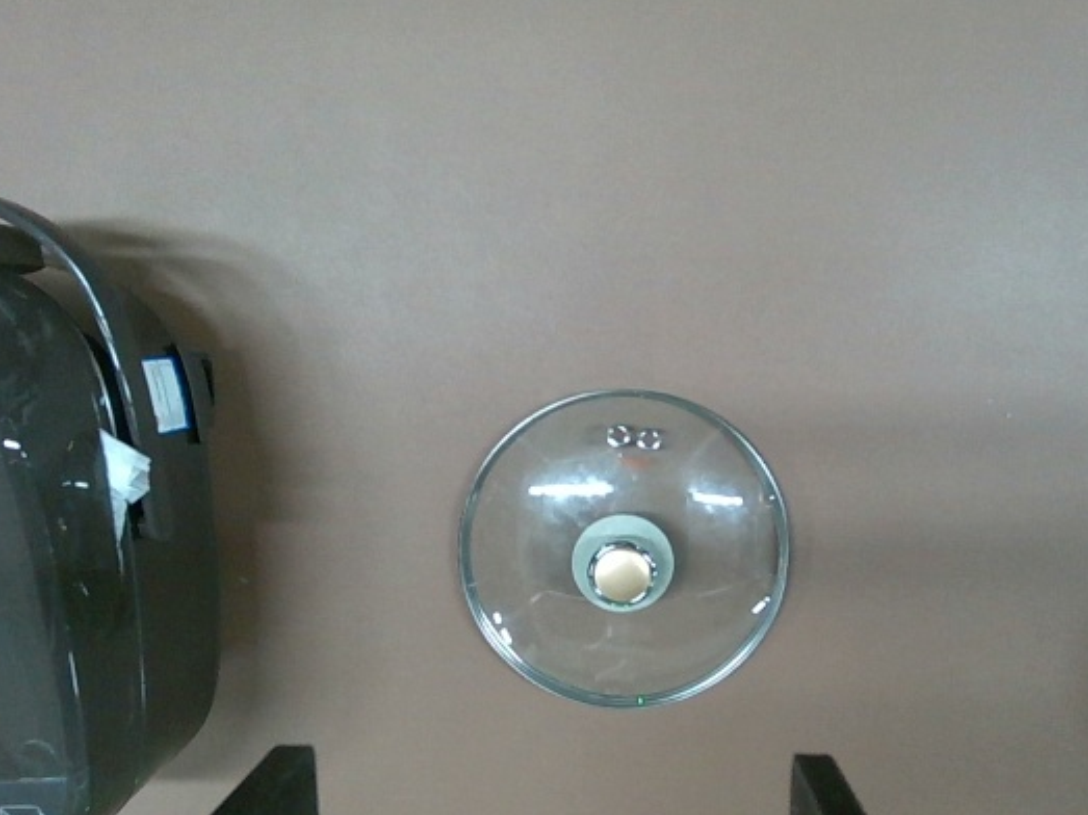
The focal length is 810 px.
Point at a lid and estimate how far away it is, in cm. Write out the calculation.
Pixel: (625, 527)
Opposite edges: (460, 547), (787, 547)
Span in pixels = 787 - 460 = 327 px
Actual span ~ 24.0 cm
Depth = focal length * actual span / span in pixels = 810 * 24.0 / 327 = 59.4 cm
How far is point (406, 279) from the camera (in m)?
0.561
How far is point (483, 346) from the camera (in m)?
0.569
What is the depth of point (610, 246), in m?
0.555
